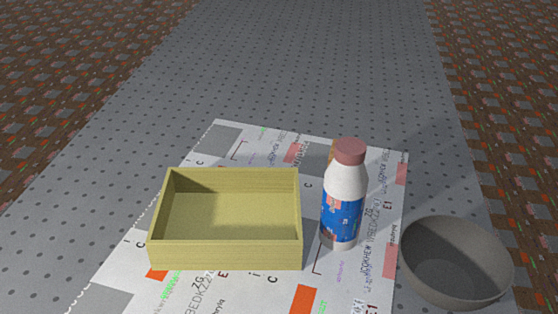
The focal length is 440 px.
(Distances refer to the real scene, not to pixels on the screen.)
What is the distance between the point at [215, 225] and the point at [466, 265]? 272 mm
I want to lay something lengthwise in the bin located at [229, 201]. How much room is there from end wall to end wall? 146 mm
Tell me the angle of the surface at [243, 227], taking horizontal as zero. 0°
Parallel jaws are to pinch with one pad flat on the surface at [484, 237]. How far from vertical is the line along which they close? 80°
